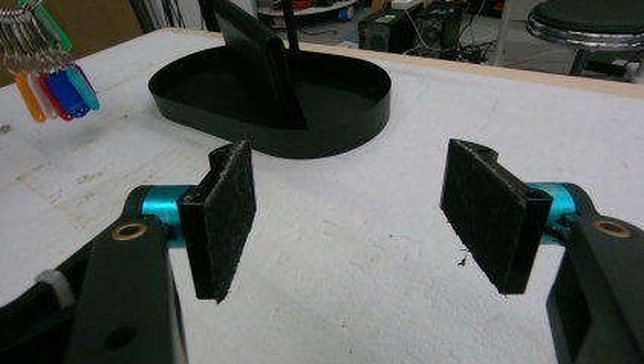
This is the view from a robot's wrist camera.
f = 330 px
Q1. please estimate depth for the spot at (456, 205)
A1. ~9.9 centimeters

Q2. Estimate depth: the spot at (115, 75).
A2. ~50.8 centimeters

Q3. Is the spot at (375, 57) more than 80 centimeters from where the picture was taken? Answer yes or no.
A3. no

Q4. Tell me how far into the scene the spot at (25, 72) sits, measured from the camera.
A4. ~29.6 centimeters

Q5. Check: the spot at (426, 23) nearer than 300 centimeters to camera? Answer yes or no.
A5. yes

